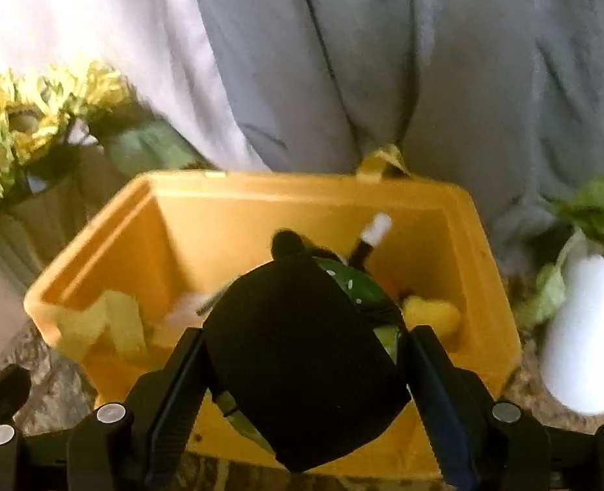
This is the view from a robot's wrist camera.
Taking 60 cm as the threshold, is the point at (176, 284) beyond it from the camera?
No.
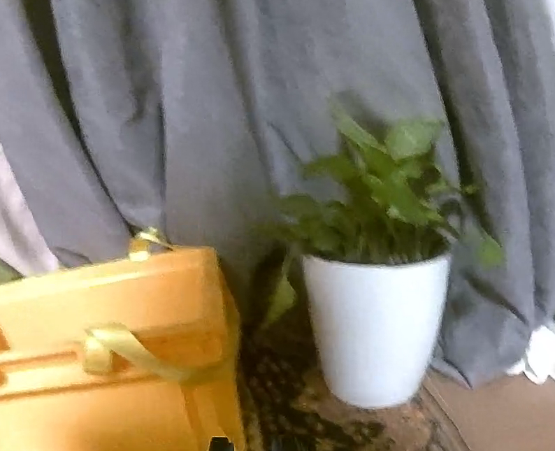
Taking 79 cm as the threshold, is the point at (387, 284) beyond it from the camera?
No.
